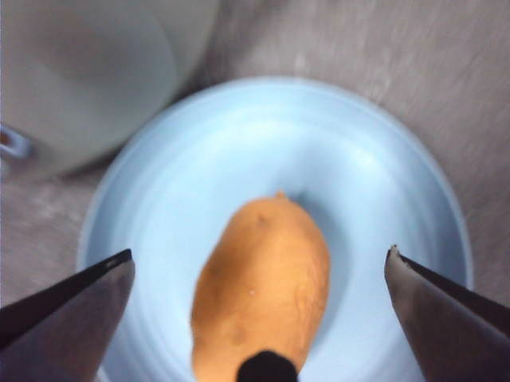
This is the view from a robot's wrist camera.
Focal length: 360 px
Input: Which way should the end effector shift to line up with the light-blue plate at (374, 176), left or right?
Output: Right.
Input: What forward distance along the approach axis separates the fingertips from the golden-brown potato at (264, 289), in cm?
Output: 0.7 centimeters.
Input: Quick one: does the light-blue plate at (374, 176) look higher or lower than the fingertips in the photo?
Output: Higher.
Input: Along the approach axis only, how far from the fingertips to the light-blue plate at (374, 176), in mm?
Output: 80 millimeters.
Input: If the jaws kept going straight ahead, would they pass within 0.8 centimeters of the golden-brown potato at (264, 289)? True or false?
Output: False.
